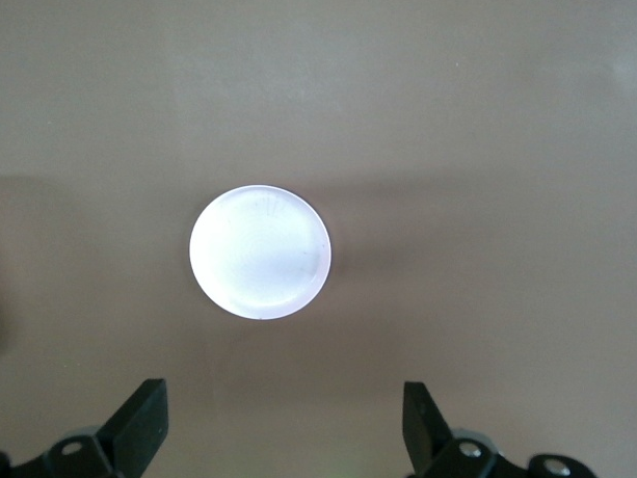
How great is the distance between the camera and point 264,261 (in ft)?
1.793

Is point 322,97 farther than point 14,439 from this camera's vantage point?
No

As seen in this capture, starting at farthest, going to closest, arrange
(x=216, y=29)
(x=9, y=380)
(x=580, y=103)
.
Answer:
1. (x=9, y=380)
2. (x=580, y=103)
3. (x=216, y=29)

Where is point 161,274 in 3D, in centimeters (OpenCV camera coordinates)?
(-21.6, 4.9, 55.0)

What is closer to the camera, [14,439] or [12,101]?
[12,101]

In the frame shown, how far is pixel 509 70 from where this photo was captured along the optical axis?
0.494m

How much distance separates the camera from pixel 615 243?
1.823 ft

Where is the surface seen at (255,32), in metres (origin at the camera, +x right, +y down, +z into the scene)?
(-0.075, -0.243, 0.475)

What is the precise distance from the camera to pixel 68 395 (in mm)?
595

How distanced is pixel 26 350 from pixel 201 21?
51.8cm

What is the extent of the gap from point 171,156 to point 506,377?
0.576m

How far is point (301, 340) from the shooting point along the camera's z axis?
0.580 meters

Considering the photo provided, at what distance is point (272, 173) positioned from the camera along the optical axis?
518mm

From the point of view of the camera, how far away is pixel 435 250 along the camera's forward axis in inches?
21.71

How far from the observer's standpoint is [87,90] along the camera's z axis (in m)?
0.486

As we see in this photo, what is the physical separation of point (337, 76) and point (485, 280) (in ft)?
1.118

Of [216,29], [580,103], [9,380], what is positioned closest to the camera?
[216,29]

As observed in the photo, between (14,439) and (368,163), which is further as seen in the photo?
(14,439)

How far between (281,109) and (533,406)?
58.3 centimetres

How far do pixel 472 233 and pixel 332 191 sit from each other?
200 millimetres

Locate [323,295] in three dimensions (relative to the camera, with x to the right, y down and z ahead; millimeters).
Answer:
(7, 80, 564)

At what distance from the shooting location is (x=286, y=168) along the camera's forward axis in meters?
0.517

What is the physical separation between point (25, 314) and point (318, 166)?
1.516ft
